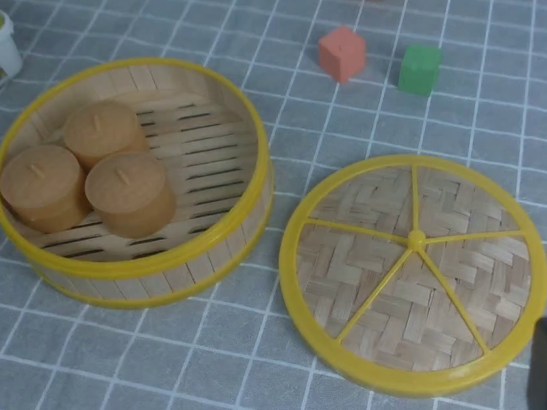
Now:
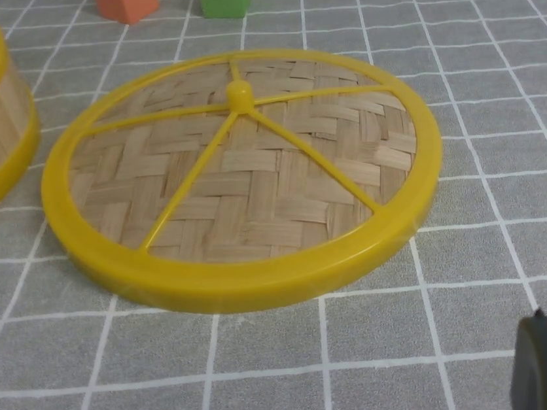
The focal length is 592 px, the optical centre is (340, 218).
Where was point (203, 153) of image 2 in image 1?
[383, 276]
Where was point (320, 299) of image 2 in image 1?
[435, 399]
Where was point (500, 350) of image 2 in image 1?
out of view
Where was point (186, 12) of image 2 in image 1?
[385, 78]
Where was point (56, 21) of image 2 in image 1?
[285, 63]
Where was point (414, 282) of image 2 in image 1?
[496, 406]
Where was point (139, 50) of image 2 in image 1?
[344, 119]
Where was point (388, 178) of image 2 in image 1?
[500, 326]
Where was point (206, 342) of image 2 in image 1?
out of view
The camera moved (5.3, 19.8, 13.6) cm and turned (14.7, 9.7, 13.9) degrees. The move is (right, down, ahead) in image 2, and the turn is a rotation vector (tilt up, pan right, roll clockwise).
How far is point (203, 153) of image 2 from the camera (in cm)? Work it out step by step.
Match in image 1: (383, 276)
Lens distortion: small
Corrected for the turn = (383, 276) rotated by (-14.7, -9.7, -13.9) degrees = (315, 435)
Disparity in y = 435 - 153 = 282 px
Pixels from centre = 435 - 218 = 217 px
Depth = (focal length · move down - pixels from centre · move ahead) / disparity = (592 · 19.8 - 217 · 13.6) / 282 = (11721.6 - 2951.2) / 282 = 8770.4 / 282 = 31.1 cm
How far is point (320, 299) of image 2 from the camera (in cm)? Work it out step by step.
Match in image 1: (435, 399)
Lens distortion: small
Corrected for the turn = (435, 399) rotated by (-14.7, -9.7, -13.9) degrees = (404, 556)
Disparity in y = 556 - 299 = 257 px
Pixels from centre = 556 - 218 = 338 px
Depth = (focal length · move down - pixels from centre · move ahead) / disparity = (592 · 19.8 - 338 · 13.6) / 257 = (11721.6 - 4596.8) / 257 = 7124.8 / 257 = 27.7 cm
